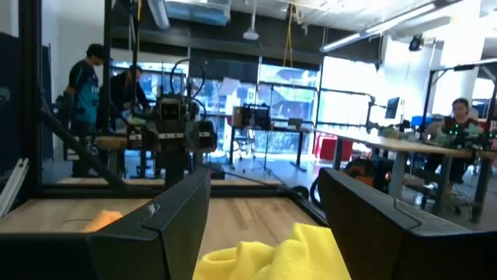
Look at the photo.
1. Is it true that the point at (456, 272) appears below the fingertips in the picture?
yes
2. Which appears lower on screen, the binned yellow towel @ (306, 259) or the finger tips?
the binned yellow towel @ (306, 259)
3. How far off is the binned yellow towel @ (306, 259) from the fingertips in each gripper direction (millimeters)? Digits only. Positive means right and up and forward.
53, -161, 113
